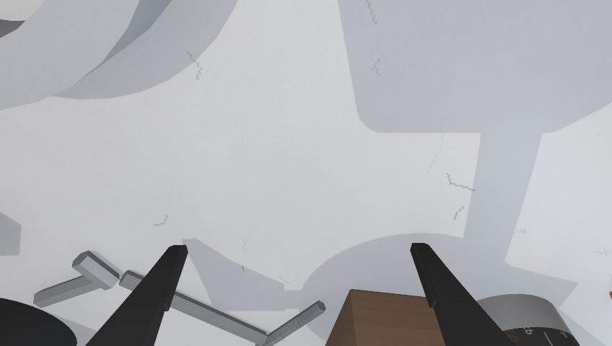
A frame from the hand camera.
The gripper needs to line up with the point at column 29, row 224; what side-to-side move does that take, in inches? 3.8 in to the left
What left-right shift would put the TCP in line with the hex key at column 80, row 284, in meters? 0.086 m to the left
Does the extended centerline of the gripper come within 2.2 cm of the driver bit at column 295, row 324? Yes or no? No
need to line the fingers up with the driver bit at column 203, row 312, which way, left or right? Left
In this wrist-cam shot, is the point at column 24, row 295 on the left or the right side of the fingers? Left
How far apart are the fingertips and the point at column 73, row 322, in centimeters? ~12.2 cm
